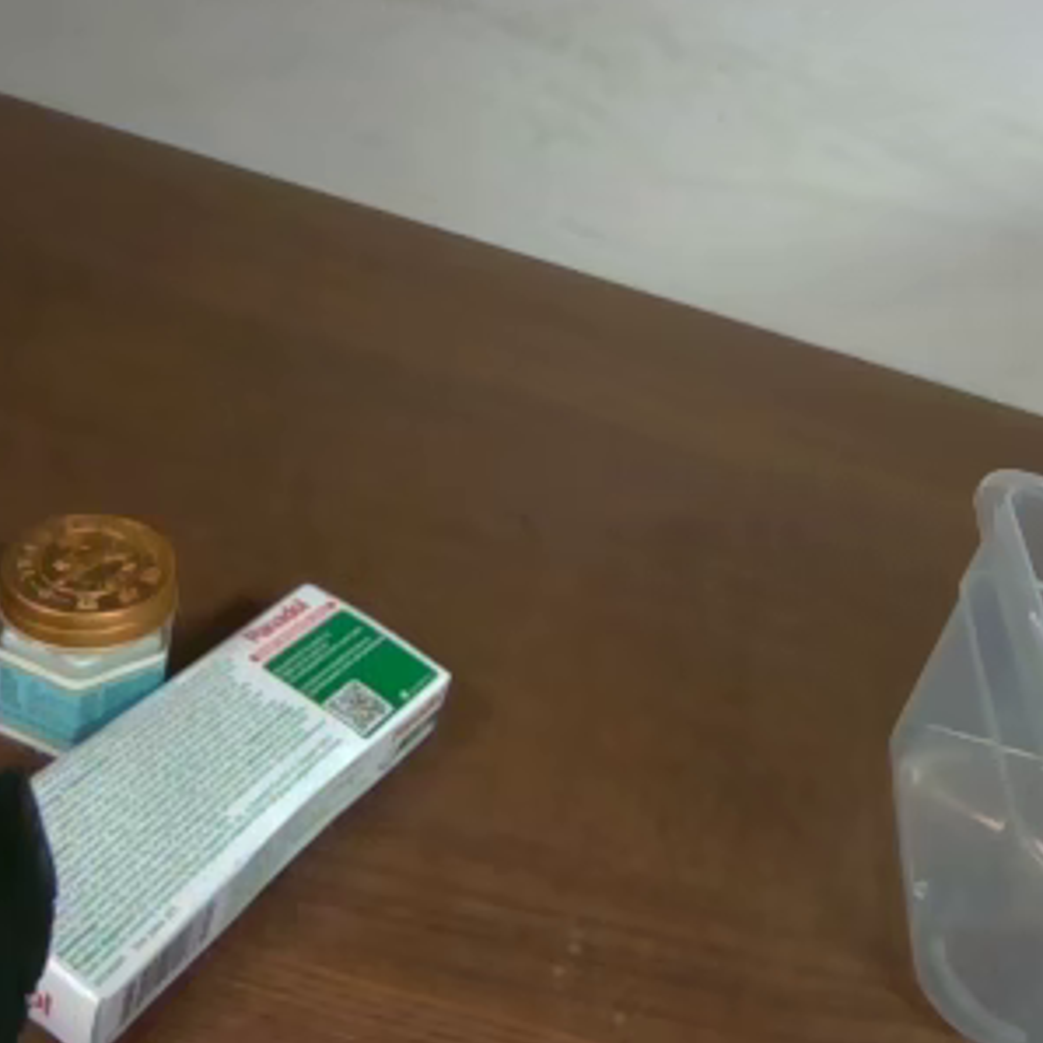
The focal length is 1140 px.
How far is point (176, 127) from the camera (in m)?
0.628
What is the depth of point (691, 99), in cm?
59.3
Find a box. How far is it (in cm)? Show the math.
Location: (190, 799)
Edges: (119, 722), (271, 877)
Size in the image = √((271 - 119)² + (877 - 722)²) = 217 px
True size ≈ 5.0 cm
Depth = focal length · true size / size in the image = 1140 · 5.0 / 217 = 26.3 cm
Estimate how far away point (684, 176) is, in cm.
61.2
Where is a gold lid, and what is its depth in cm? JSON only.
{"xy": [89, 572], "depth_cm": 26.7}
